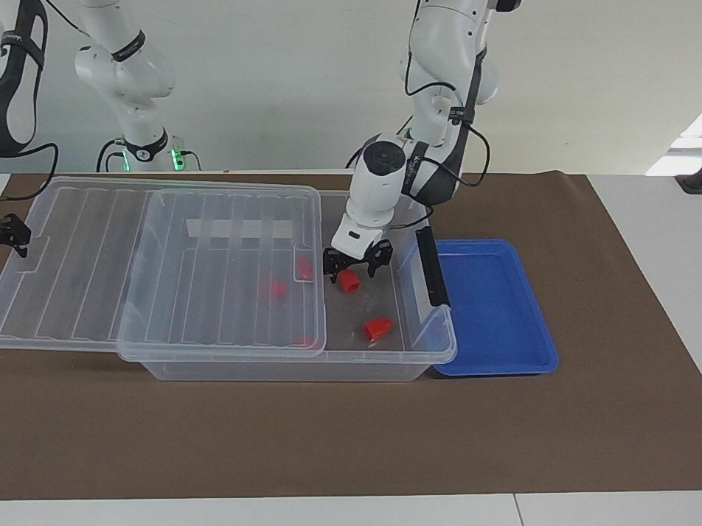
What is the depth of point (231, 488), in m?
0.789
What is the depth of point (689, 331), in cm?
99.4
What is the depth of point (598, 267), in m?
1.085
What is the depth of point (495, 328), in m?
0.977
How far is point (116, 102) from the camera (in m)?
1.160
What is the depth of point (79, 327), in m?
0.763
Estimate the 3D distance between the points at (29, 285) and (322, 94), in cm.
132.8
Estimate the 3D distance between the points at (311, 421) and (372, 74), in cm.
133.5
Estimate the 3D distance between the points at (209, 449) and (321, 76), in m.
1.377
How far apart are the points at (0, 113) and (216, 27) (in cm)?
110.1
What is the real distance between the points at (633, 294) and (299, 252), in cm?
80.2
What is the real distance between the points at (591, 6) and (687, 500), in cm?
151.2
